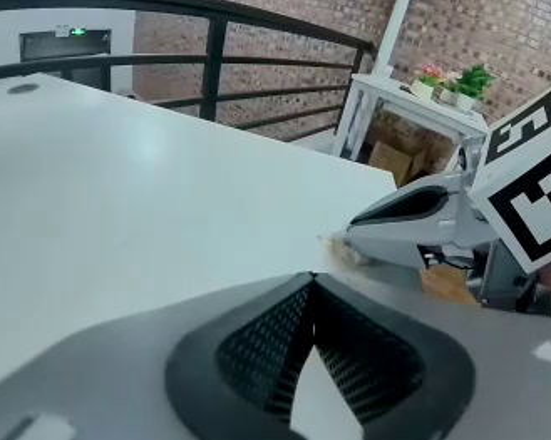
Question: Estimate the distance between the camera and point [198, 29]. [centimetres] Say it as you would aloud.
Answer: three hundred five centimetres

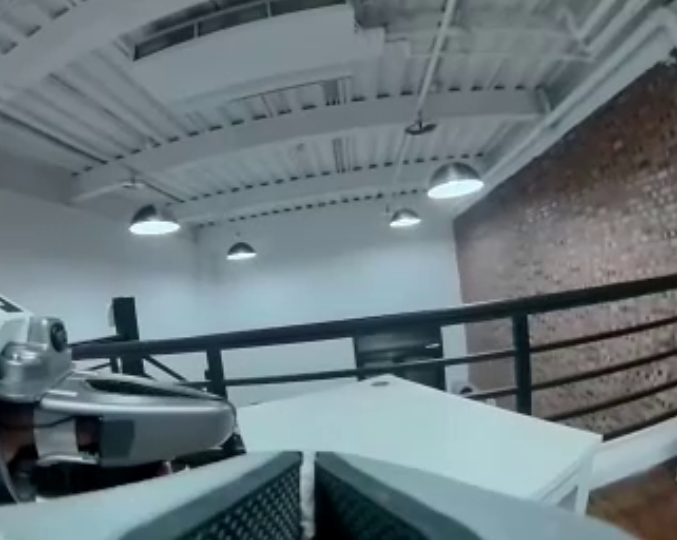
Question: Estimate the distance between the camera and the table @ [437, 427]. [centimetres] Say it as you would aloud.
Answer: seventy-one centimetres

